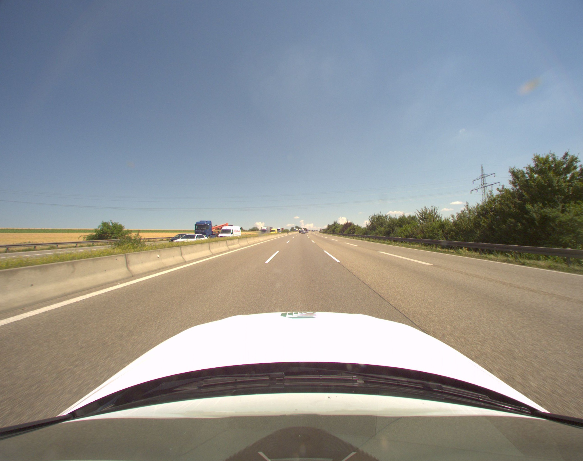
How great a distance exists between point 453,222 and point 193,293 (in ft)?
70.9

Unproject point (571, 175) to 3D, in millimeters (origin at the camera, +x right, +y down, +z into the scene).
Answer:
(15763, -3003, 12460)

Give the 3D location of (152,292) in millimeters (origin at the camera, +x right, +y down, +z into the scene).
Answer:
(-3684, 1604, 5601)

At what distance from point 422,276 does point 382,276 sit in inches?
56.7

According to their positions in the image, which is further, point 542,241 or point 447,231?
point 447,231

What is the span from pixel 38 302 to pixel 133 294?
1.70 meters

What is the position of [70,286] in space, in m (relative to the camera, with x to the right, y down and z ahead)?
(-5.71, 1.43, 5.54)

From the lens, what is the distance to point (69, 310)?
4.34 meters

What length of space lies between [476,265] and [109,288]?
13209mm

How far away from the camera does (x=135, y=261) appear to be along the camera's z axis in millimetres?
7910

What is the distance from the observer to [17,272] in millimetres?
4597

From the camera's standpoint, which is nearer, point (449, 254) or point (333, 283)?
point (333, 283)

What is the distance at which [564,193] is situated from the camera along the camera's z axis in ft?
41.8

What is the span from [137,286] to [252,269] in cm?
378

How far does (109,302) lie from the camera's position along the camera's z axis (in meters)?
4.81

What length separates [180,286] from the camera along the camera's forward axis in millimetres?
6267

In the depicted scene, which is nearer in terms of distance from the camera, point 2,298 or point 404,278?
point 2,298

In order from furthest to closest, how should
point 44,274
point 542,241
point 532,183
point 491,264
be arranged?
point 532,183 > point 542,241 > point 491,264 > point 44,274

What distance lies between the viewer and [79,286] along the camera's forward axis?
570cm

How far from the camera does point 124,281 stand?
6.94 metres

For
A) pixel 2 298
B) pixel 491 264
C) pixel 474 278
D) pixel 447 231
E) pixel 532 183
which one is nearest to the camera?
pixel 2 298

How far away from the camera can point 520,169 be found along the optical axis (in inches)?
573

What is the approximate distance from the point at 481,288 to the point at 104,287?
10.3 m
